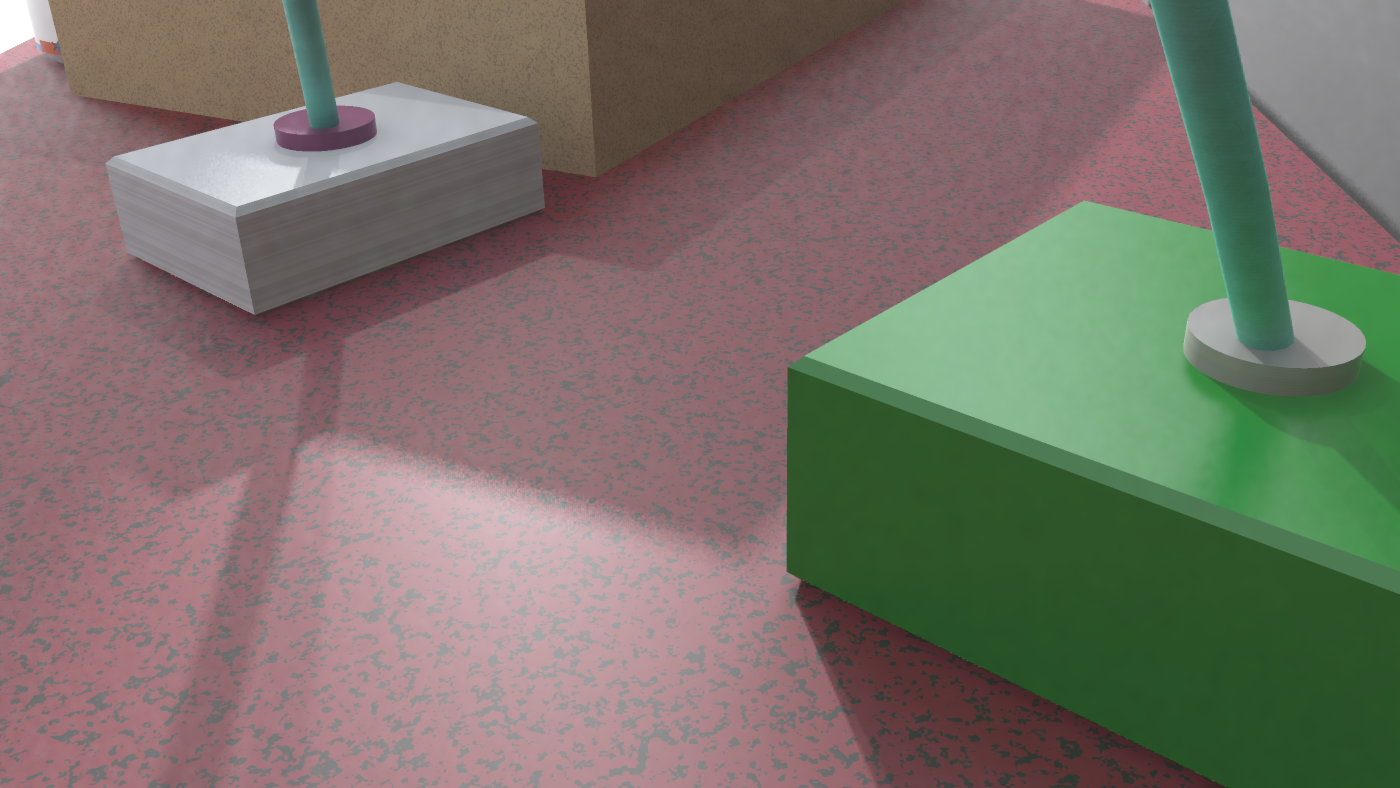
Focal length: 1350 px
**Would the spot at [1384, 263] be more than 500 millimeters from the camera in this shot?
[A] No [B] Yes**
A

**Would the spot at [1073, 55] be more than 260 millimeters from the camera in this shot?
[A] Yes [B] No**
A

**Would the spot at [473, 473] be more than 700 millimeters from the camera in this shot?
[A] No [B] Yes**
A

**Would the spot at [1151, 258] be more than 100 millimeters from the camera in this shot?
[A] No [B] Yes**
B

**Would the spot at [867, 368] be more than 300 millimeters from the camera in this shot?
[A] Yes [B] No**
B

